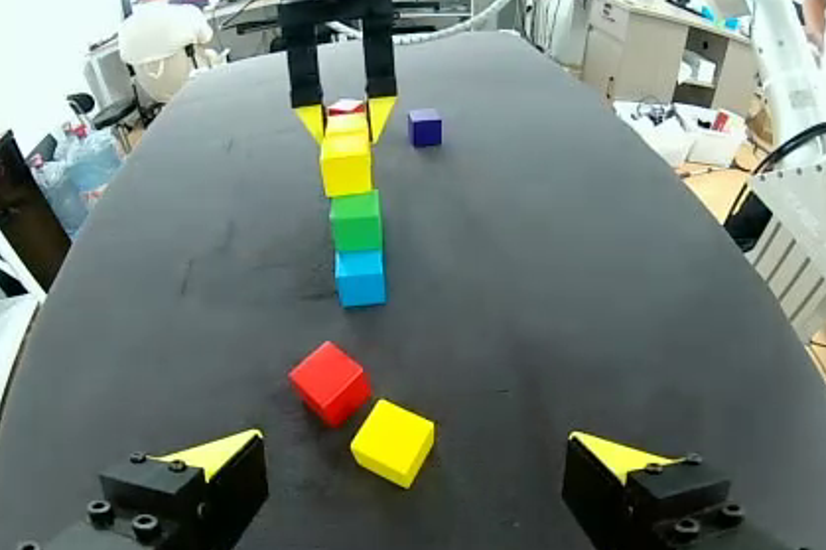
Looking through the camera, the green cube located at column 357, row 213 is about 25.6 centimetres away.
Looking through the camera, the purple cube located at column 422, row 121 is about 39.9 centimetres away.
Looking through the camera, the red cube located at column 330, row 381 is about 21.5 centimetres away.
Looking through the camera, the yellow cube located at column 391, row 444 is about 19.1 centimetres away.
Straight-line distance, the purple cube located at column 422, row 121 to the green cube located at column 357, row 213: 19.3 centimetres.
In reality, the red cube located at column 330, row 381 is 4.1 centimetres wide.
